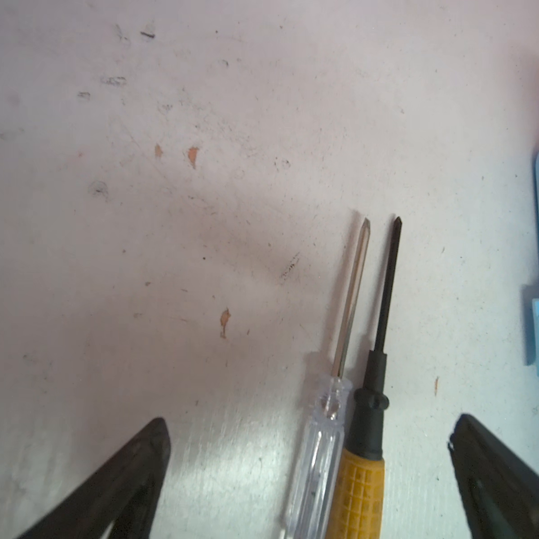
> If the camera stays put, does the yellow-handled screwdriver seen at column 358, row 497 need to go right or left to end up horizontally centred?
left
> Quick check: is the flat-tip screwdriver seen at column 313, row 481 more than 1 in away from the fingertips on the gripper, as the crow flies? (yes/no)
yes
